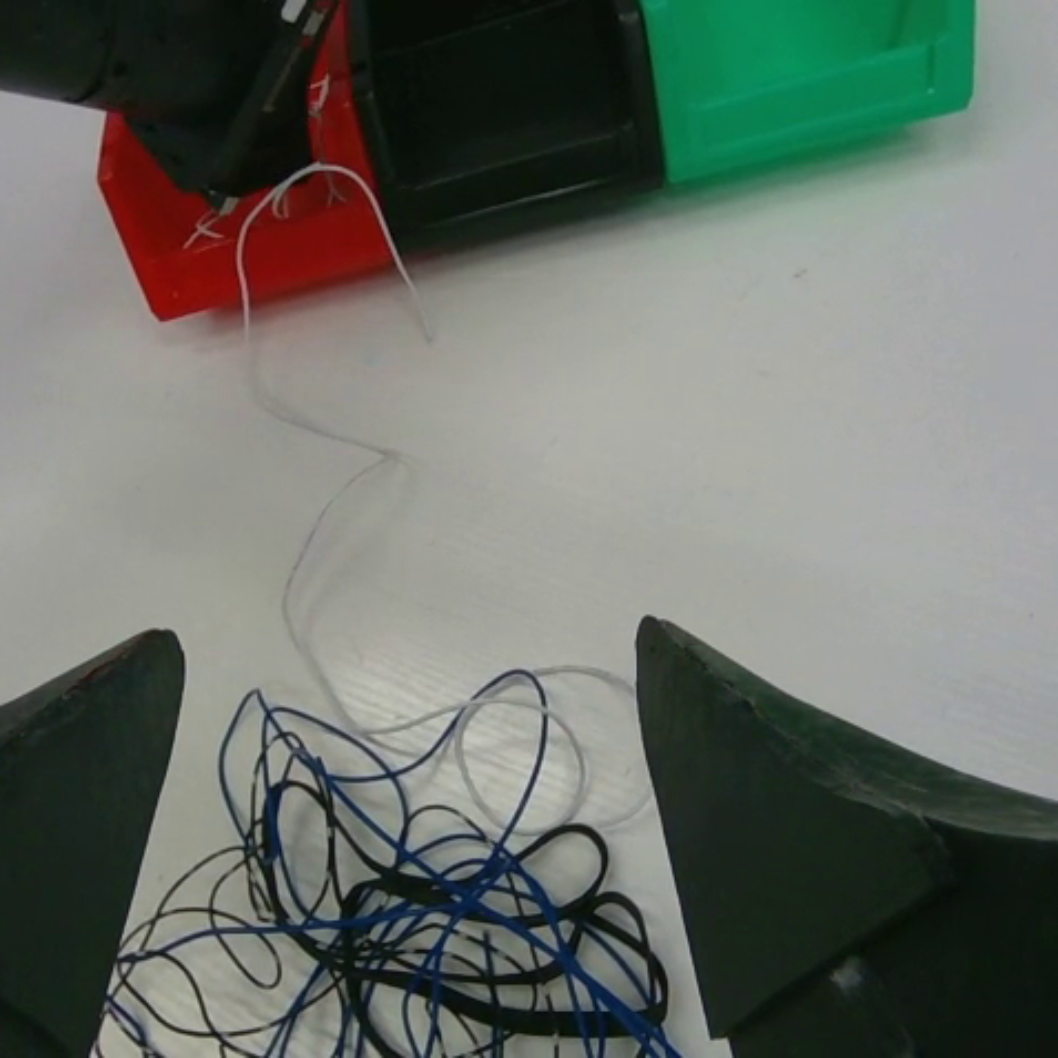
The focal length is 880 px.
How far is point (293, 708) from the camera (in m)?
0.342
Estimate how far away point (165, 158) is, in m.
0.364
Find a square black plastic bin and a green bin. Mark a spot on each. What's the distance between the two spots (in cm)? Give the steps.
Square black plastic bin: pixel (509, 114), depth ≈ 44.3 cm
Green bin: pixel (799, 87), depth ≈ 34.8 cm
Gap across the image ≈ 11.4 cm
Depth gap = 44.3 - 34.8 = 9.5 cm
Straight-line distance = √(gap across the image² + depth gap²) = √(11.4² + 9.5²) = 14.8 cm
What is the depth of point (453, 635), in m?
0.338
